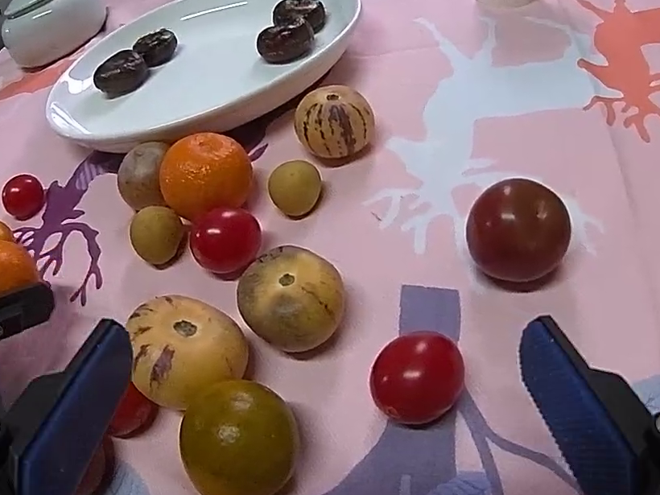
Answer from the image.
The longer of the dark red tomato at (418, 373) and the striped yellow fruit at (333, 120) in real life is the striped yellow fruit.
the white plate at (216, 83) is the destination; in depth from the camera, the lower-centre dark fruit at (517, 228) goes farther
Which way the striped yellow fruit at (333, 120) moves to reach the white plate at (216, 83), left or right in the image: left.
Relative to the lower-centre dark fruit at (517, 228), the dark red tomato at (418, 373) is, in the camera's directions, 4 cm left, 4 cm down and 3 cm back.
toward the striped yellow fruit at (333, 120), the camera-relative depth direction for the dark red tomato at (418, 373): farther
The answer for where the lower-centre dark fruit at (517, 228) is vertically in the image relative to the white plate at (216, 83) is down.
